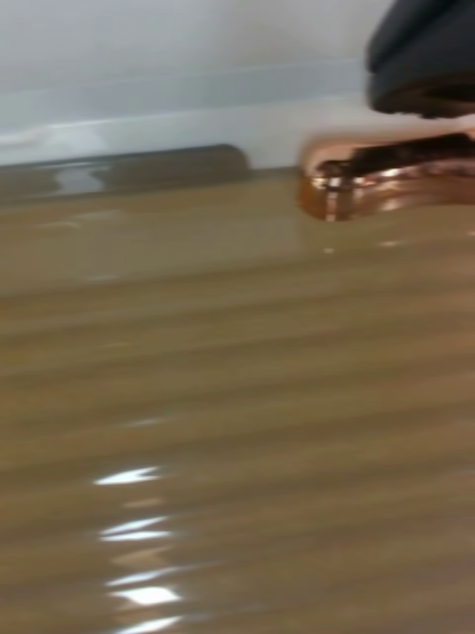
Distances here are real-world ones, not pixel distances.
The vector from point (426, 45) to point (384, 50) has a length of 17 mm.
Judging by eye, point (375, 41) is 114 mm from the camera.
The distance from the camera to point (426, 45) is 93 mm.
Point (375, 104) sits 116 mm from the camera.
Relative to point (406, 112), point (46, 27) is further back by 44 mm.
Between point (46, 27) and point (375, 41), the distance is 94 mm.
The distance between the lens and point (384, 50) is 109 mm.
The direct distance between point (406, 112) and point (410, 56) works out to 19 mm.
